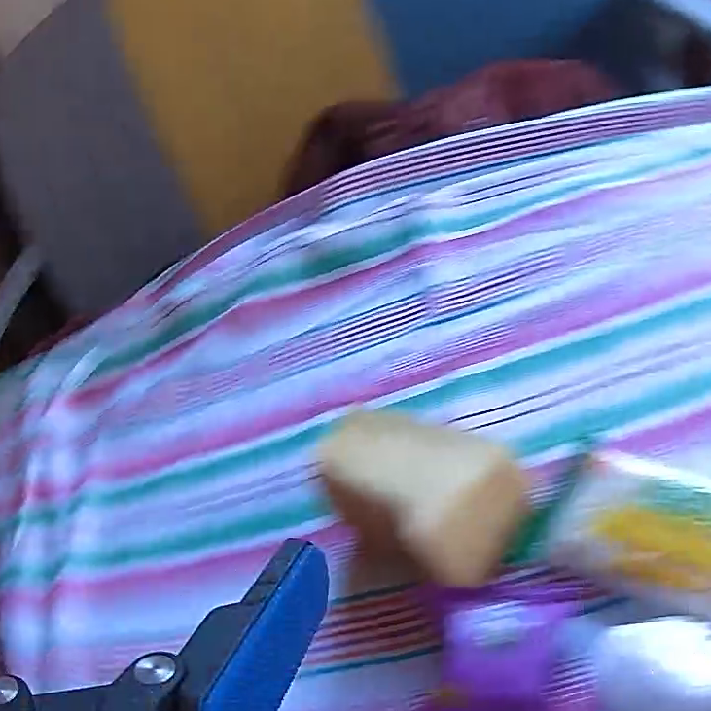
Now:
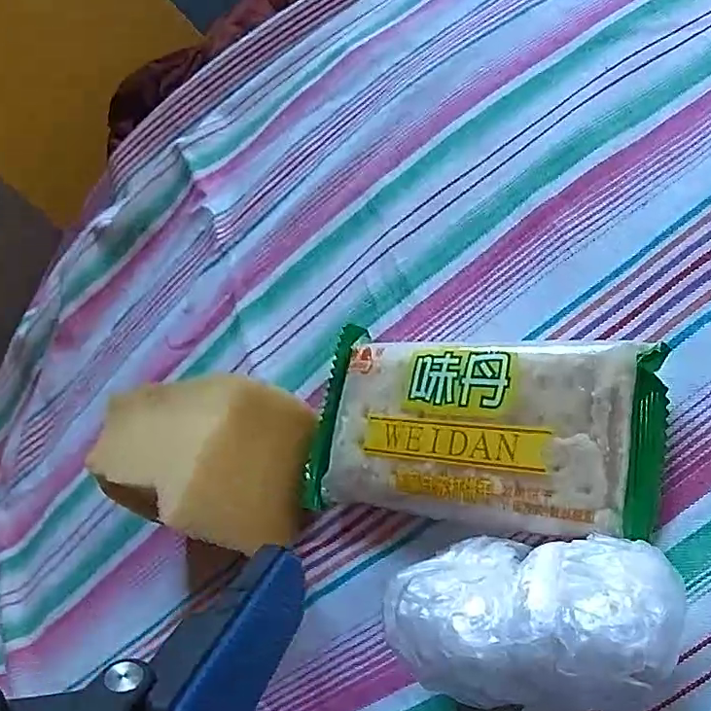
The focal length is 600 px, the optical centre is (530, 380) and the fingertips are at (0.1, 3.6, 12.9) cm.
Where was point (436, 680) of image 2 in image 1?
out of view
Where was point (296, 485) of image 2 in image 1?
[507, 540]
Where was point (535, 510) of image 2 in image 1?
out of view
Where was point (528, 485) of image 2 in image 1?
out of view
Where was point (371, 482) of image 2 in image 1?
[585, 556]
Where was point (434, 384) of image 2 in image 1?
[657, 499]
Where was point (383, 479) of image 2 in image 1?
[600, 557]
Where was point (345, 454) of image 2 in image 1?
[572, 529]
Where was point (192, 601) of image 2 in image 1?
[348, 603]
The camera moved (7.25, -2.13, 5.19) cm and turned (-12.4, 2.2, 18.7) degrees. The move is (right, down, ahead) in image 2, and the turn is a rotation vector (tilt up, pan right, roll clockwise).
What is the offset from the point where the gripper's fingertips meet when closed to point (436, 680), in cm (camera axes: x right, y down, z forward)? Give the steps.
Same point in image 1: out of view, so can't triangulate
Depth ~ 12.9 cm
Right of the camera ~ -2.3 cm
Down from the camera ~ 7.1 cm
Offset = (right, down, depth) - fingertips = (-2.3, 7.1, 12.9) - (0.1, 3.6, 12.9) = (-2.4, 3.5, 0.0) cm
Is that point where the fingertips would close? no
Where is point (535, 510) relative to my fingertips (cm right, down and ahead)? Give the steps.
Same point in image 1: out of view, so can't triangulate
Depth ~ 14.6 cm
Right of the camera = (x - centre x) * depth / focal length = (535 - 530) * 14.6 / 600 = 0.1 cm
Down from the camera = (y - centre y) * depth / focal length = (510 - 380) * 14.6 / 600 = 3.2 cm
Offset = (right, down, depth) - fingertips = (0.1, 3.2, 14.6) - (0.1, 3.6, 12.9) = (0.0, -0.4, 1.7) cm
Is that point where the fingertips would close? no
